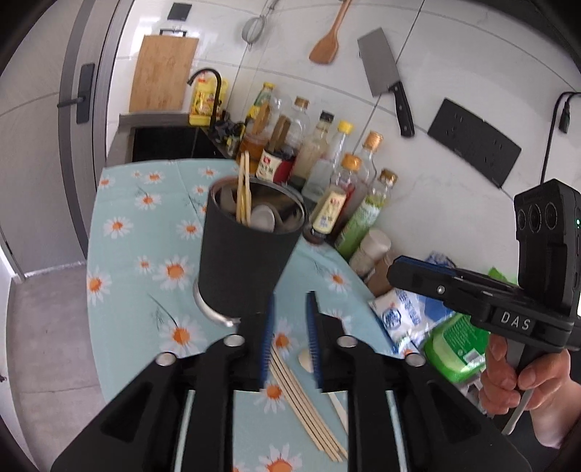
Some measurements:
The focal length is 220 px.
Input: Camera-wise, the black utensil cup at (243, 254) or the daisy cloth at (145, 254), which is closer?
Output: The black utensil cup.
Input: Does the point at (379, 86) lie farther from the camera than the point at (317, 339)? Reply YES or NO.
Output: YES.
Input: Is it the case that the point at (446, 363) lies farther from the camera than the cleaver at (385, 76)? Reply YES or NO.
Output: NO.
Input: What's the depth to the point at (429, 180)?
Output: About 14.0 inches.
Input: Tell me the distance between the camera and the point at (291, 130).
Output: About 20.1 inches.
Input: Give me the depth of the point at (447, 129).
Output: About 11.5 inches.
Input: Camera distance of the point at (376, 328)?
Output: About 14.1 inches.
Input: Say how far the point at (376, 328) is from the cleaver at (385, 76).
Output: About 19.9 inches.
